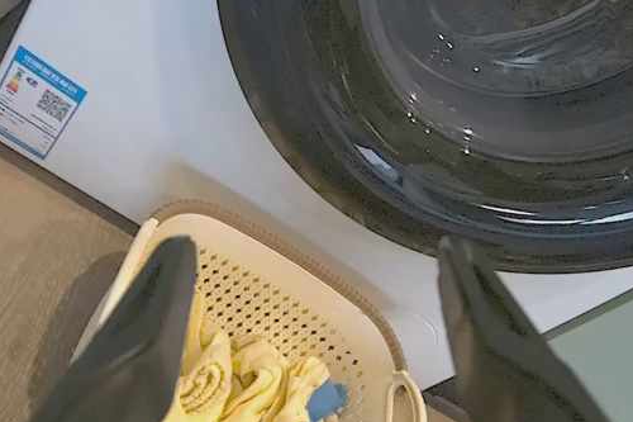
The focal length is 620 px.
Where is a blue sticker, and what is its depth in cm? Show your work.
Position in the image: (37, 98)
Edges: (0, 83), (65, 125)
Size in pixels = sqrt((65 - 0)^2 + (125 - 83)^2) = 77 px
Real size ≈ 6.9 cm
Distance from the camera = focal length * real size / size in pixels = 620 * 6.9 / 77 = 55.6 cm
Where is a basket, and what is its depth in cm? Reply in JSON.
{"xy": [267, 288], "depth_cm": 62.2}
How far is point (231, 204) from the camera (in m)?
0.618
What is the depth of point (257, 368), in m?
0.567
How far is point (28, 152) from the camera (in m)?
0.618
